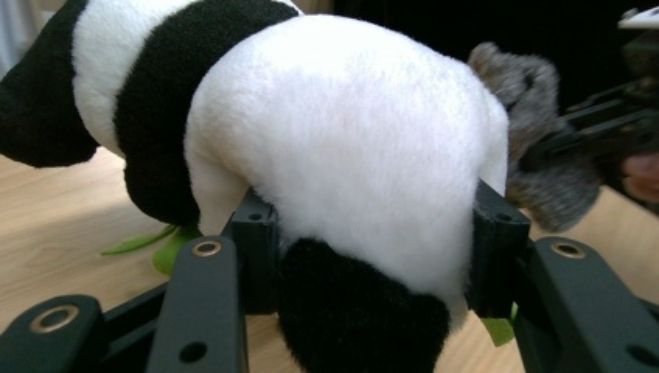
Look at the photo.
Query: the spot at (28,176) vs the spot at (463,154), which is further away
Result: spot at (28,176)
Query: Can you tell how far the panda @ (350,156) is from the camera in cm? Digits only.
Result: 8.1
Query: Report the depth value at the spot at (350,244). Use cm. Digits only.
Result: 8.2
